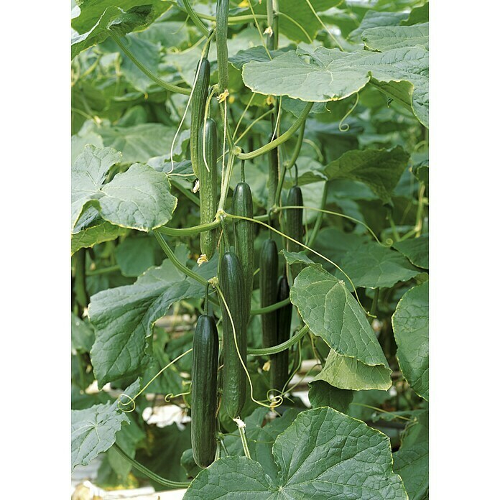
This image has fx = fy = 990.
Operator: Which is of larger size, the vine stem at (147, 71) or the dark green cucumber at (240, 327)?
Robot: The dark green cucumber.
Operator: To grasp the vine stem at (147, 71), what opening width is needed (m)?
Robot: ~0.01m.
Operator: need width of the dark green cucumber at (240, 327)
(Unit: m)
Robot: ~0.04m.
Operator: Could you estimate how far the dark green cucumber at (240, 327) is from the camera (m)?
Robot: ~1.69m.
